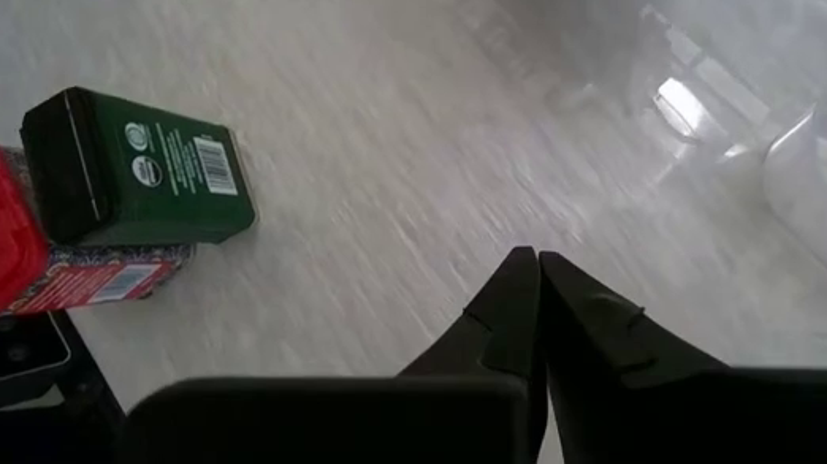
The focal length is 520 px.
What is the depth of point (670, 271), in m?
0.215
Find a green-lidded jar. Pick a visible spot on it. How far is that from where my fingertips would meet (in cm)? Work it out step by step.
Where the fingertips would meet: at (535, 268), depth ≈ 10.9 cm
Green-lidded jar: at (135, 165), depth ≈ 20.4 cm
Ahead = object depth - fingertip depth = 20.4 - 10.9 = 9.5 cm
Right of the fingertips ≈ -15.1 cm
Down from the fingertips ≈ -2.5 cm
Total distance = √(ahead² + right² + down²) = √(9.5² + (-15.1)² + (-2.5)²) = 18.0 cm
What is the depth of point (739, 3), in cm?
21.9
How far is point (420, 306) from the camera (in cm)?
23.9
